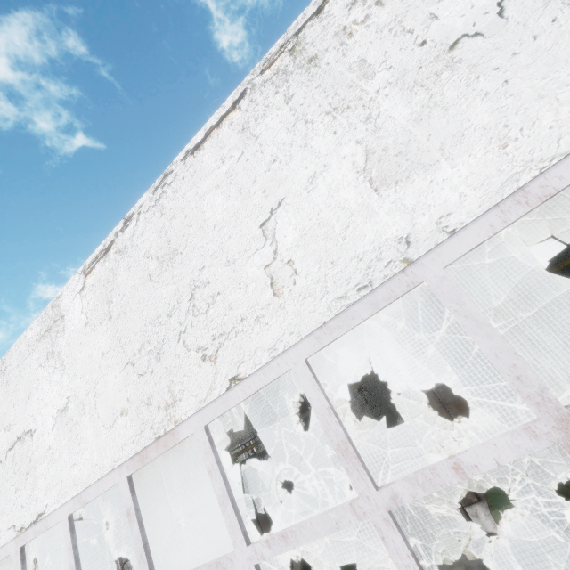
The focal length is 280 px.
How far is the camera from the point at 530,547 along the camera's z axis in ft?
17.0

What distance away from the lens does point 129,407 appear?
3.33m

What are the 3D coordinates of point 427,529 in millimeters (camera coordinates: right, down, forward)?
(4338, 7419, 8648)

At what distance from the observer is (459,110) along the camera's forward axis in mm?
2107

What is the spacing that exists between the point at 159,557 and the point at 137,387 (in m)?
15.2

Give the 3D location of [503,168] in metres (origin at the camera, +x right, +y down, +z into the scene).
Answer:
(1.48, -0.78, 1.92)

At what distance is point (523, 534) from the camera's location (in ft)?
17.3

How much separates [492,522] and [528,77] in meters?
8.93

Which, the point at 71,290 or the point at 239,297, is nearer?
the point at 239,297

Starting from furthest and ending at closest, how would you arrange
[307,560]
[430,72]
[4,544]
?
[307,560], [4,544], [430,72]

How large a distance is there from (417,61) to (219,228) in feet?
7.48

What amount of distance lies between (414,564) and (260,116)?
3961 millimetres

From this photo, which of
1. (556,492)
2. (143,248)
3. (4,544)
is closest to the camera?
(143,248)

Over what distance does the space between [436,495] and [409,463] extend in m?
0.87

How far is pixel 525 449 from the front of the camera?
1697 millimetres

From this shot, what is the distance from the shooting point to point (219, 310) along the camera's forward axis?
2906 mm

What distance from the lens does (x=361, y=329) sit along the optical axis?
17125mm

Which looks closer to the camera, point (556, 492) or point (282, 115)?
point (282, 115)

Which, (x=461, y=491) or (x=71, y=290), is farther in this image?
(x=461, y=491)

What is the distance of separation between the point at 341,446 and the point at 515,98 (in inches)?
109

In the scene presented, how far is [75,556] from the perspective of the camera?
348 cm

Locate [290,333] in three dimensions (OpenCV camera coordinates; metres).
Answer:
(0.05, 0.42, 2.49)

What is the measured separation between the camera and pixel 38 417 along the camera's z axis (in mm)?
4238
